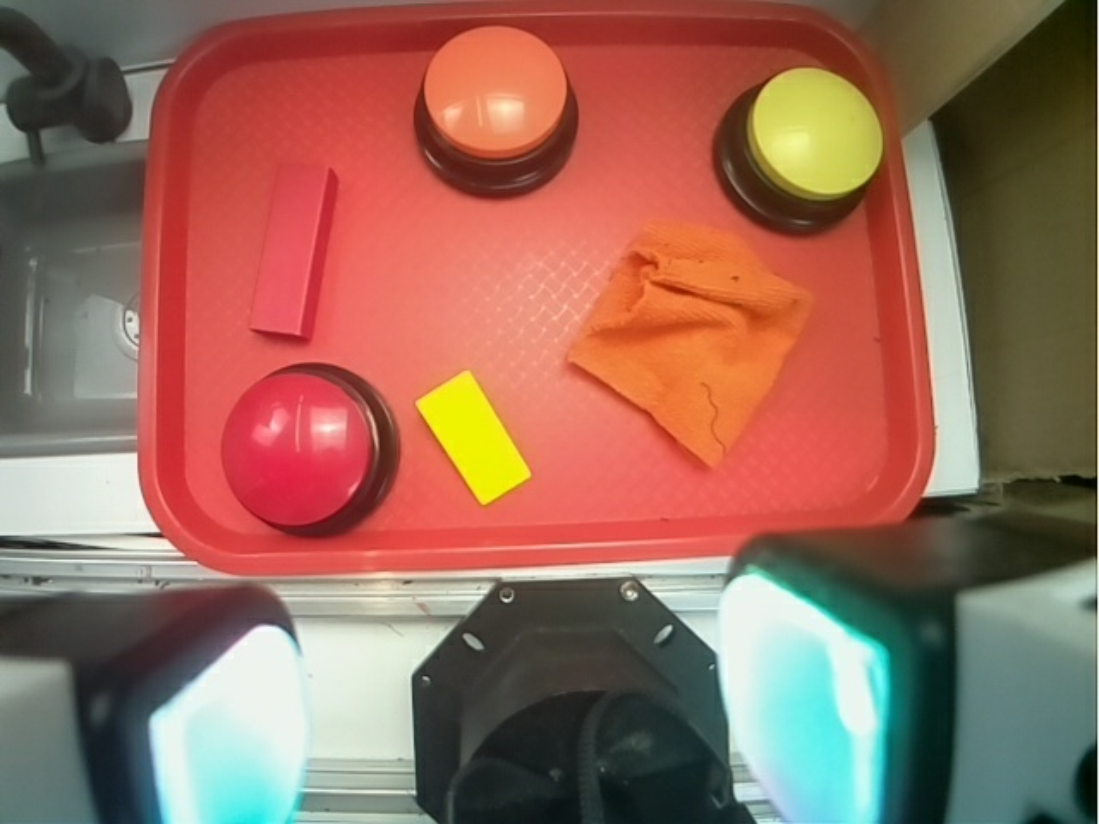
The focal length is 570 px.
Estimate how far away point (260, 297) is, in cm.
30.1
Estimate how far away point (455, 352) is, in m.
0.310
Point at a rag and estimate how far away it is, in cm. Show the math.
Position in the image: (694, 335)
Opposite edges: (614, 271), (771, 388)
Apparent span = √((771 - 614)² + (388 - 271)²) = 196 px
Real span ≈ 10.2 cm
Depth = focal length · real span / apparent span = 570 · 10.2 / 196 = 29.7 cm
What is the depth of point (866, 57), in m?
0.303
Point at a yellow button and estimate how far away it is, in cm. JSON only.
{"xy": [799, 138], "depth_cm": 28.7}
